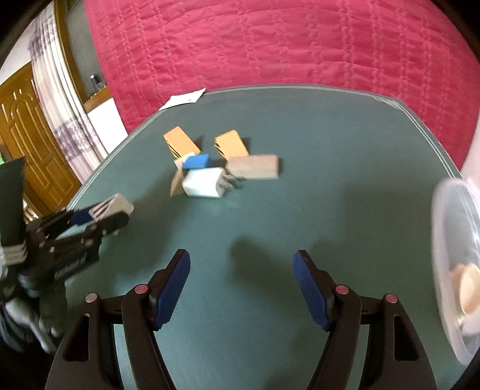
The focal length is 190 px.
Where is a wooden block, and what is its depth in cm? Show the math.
Position in the image: (229, 144)
Opposite edges: (219, 153), (241, 141)
Span in the image = √((241 - 219)² + (153 - 141)²) = 25 px
Real span ≈ 3.4 cm
Depth = focal length · real span / span in the image = 190 · 3.4 / 25 = 25.8 cm
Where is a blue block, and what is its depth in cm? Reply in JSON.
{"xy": [199, 161], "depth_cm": 21.2}
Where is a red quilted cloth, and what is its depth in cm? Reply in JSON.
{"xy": [237, 43], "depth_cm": 41.6}
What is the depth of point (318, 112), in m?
0.303
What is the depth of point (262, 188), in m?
0.203
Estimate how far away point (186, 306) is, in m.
0.133
